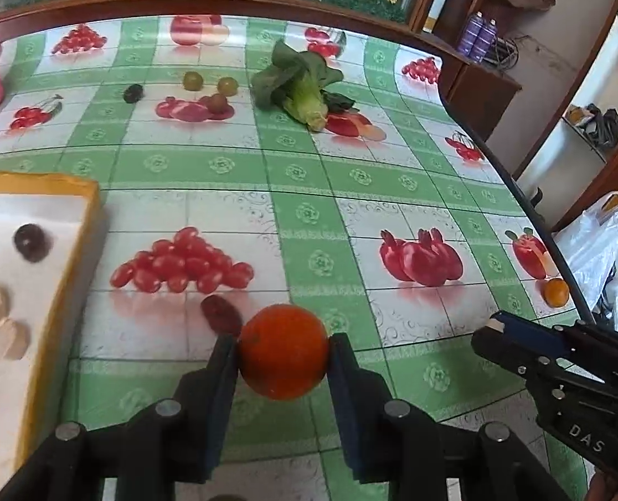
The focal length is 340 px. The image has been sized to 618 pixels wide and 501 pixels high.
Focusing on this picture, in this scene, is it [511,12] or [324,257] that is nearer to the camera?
[324,257]

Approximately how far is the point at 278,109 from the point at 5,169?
0.307 meters

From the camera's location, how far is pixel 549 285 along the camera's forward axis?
30.1cm

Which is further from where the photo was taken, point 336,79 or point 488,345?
point 336,79

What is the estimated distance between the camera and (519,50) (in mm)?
1213

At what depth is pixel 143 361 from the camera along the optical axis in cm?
17.0

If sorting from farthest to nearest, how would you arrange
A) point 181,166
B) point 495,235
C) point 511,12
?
point 511,12 → point 495,235 → point 181,166

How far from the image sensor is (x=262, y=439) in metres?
0.164

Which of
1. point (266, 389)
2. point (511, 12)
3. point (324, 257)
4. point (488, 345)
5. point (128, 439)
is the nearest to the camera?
point (128, 439)

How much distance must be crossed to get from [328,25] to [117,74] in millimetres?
967

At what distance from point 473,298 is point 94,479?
0.964 ft

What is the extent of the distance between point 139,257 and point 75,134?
179mm

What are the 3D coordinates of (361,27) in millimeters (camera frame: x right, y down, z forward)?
(214, -827, 1063)

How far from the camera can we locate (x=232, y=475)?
14.6 cm

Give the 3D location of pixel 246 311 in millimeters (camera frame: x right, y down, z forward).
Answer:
(-39, 38, 210)

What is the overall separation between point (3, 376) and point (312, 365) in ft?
0.604

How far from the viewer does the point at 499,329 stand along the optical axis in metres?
0.182

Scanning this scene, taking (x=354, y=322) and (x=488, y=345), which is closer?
(x=488, y=345)

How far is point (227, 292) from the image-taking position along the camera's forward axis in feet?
0.701

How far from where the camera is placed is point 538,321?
0.928 feet

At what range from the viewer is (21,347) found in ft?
0.455

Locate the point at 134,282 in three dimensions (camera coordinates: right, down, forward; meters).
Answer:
(-0.112, 0.021, 0.198)

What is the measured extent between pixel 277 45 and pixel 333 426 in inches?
14.41
